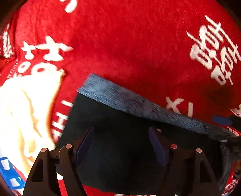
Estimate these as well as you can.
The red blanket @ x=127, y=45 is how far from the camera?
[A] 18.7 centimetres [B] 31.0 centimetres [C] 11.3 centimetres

[A] 18.7 centimetres

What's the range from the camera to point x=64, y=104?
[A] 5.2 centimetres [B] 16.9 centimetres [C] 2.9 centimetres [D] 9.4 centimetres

[B] 16.9 centimetres

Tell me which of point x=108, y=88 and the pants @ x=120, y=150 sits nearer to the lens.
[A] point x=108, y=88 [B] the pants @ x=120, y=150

[B] the pants @ x=120, y=150

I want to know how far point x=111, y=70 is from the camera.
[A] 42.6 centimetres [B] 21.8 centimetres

[B] 21.8 centimetres

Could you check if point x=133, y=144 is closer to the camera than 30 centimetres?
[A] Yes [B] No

[A] Yes

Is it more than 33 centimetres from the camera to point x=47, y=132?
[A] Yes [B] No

[B] No

